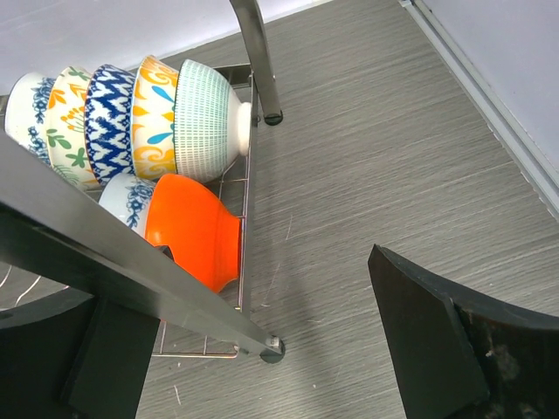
For the log: distance between the surface at (142, 120) and the surface at (116, 356)?
A: 203 millimetres
B: 425 millimetres
Answer:
A: 203 millimetres
Between the surface at (470, 29) and the surface at (226, 269), which is at greater depth?
A: the surface at (470, 29)
B: the surface at (226, 269)
Answer:
A: the surface at (470, 29)
Tell me the distance from the camera to the surface at (462, 104).
A: 377 millimetres
B: 679 millimetres
Answer:
A: 377 millimetres
Is the surface at (116, 356) further back in the scene than the surface at (502, 61)?
A: No
B: Yes
Answer:
A: No
